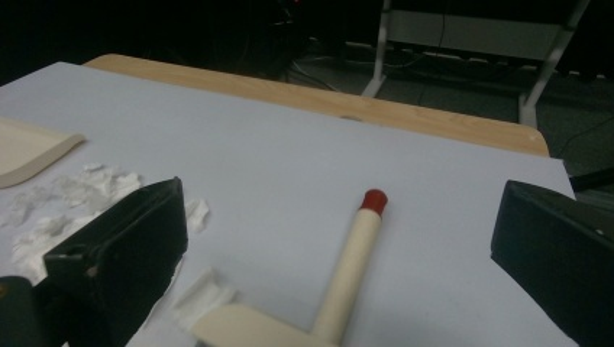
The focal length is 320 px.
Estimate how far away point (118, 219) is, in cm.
6.6
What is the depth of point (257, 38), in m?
1.586
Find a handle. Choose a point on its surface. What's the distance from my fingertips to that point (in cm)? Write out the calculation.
Where the fingertips would meet: pixel (331, 191), depth ≈ 11.2 cm
Handle: pixel (335, 310), depth ≈ 22.0 cm
Ahead = object depth − fingertip depth = 22.0 − 11.2 = 10.8 cm
Right of the fingertips ≈ 1.1 cm
Down from the fingertips ≈ 8.9 cm
Total distance = √(ahead² + right² + down²) = √(10.8² + 1.1² + 8.9²) = 14.0 cm
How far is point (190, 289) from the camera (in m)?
0.242
